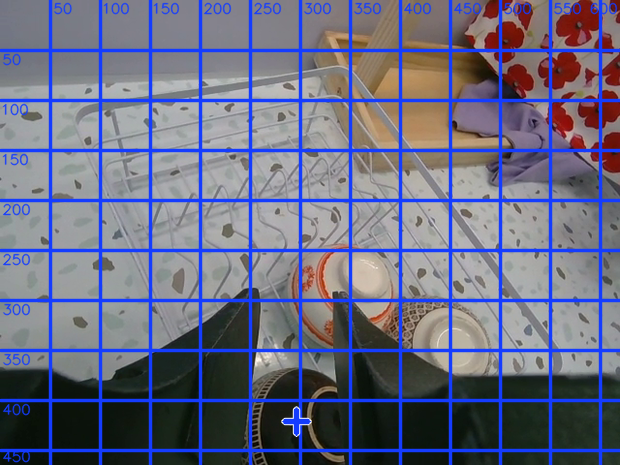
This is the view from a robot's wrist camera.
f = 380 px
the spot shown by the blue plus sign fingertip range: 16.7 cm
